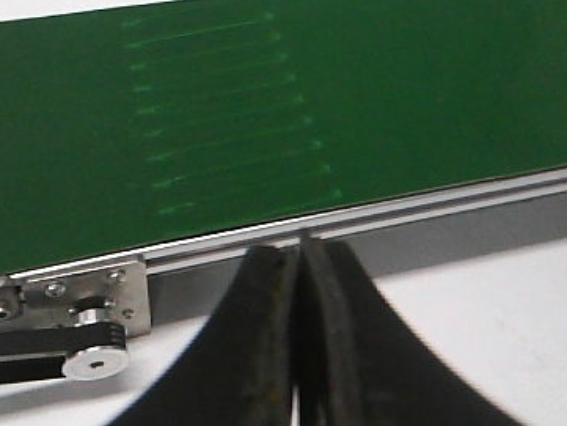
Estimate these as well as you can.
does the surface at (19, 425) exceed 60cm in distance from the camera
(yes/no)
no
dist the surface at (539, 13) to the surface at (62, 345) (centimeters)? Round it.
30
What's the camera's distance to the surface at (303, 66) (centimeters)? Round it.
39
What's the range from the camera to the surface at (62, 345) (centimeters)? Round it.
32
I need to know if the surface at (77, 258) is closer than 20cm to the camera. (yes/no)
no
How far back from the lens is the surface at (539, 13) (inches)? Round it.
16
